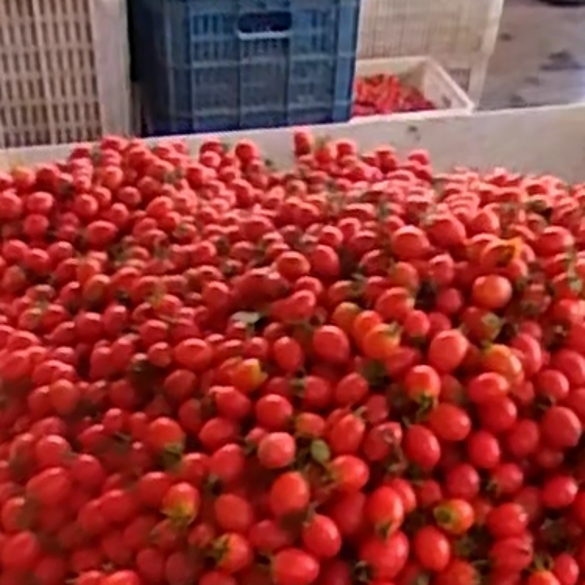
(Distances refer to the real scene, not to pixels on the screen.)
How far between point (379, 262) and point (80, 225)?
0.40 meters

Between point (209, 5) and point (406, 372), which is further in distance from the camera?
point (209, 5)

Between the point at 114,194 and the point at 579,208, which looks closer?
the point at 579,208

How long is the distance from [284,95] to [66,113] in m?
0.35

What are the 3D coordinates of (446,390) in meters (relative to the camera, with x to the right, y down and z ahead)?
(0.106, 0.068, 0.678)

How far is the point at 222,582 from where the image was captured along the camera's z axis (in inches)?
23.61

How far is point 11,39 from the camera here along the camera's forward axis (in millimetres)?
1526

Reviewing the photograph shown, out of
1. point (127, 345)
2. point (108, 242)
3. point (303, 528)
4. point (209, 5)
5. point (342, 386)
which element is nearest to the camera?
point (303, 528)

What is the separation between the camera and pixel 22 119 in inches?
62.25

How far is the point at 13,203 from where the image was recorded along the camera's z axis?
3.484 ft

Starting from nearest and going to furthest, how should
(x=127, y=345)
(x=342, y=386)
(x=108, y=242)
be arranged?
1. (x=342, y=386)
2. (x=127, y=345)
3. (x=108, y=242)

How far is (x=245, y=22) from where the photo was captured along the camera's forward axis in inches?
60.30

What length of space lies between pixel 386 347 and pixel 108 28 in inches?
41.56

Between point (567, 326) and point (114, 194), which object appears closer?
point (567, 326)

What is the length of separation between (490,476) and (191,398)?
0.706 ft

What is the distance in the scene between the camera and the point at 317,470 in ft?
2.06

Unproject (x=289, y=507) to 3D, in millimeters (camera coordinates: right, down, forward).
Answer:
(-2, 136, 617)

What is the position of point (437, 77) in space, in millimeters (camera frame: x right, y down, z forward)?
(415, -612, 2880)

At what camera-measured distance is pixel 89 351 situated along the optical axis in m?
0.81

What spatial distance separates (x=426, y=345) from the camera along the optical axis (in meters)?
0.68

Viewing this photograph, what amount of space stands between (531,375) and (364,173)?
0.55 metres

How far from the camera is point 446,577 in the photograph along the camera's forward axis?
62.5 cm

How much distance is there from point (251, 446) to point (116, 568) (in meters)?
0.12
